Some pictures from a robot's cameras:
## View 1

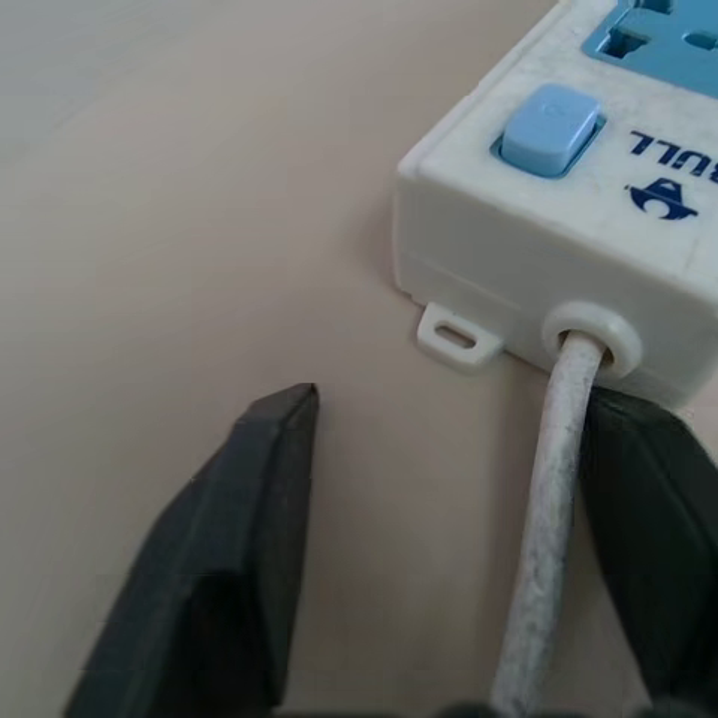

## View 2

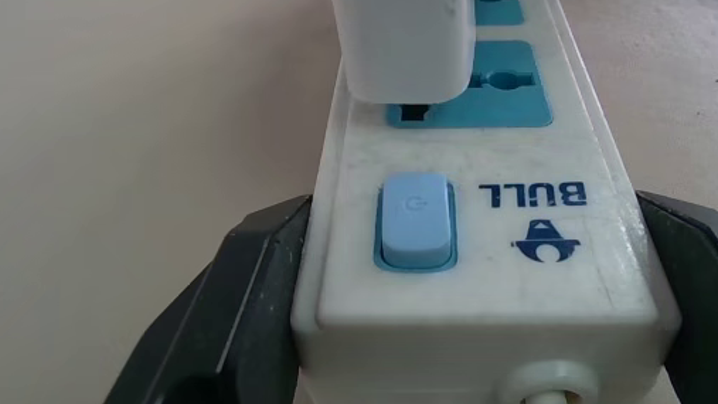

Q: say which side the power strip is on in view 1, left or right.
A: right
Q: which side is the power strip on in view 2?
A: right
